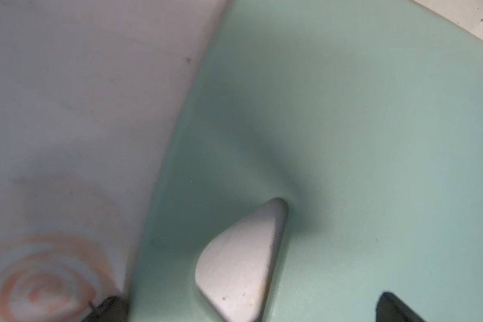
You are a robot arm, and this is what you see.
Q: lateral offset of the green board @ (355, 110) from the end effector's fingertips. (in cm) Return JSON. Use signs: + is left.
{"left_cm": -4.4}
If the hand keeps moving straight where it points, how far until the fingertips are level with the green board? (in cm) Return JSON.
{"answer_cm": 4.7}
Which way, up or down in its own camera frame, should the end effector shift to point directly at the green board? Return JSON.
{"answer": "up"}
